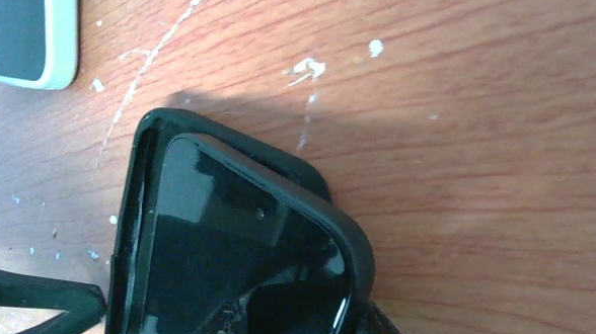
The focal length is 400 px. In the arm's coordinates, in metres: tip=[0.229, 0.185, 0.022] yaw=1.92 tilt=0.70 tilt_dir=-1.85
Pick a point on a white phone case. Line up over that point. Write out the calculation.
White phone case: at (58, 18)
Going straight down, the gripper lands at: (301, 316)
Offset right in the picture ≈ -0.117 m
Offset up in the picture ≈ 0.091 m
Picture right, in the arm's axes = (cos(yaw), sin(yaw)) = (cos(1.92), sin(1.92)) = (-0.342, 0.940)
Picture up, in the arm's axes = (-sin(yaw), cos(yaw)) = (-0.940, -0.342)
Move = offset right × picture right + offset up × picture up = -0.117 × (-0.342, 0.940) + 0.091 × (-0.940, -0.342) = (-0.046, -0.141) m
New position = tip + move = (0.229, 0.185) + (-0.046, -0.141) = (0.183, 0.044) m
Distance to move = √((-0.046)² + (-0.141)²) = 0.148 m
Already lined up (within 0.02 m)? 0.148 ≥ 0.02, so no
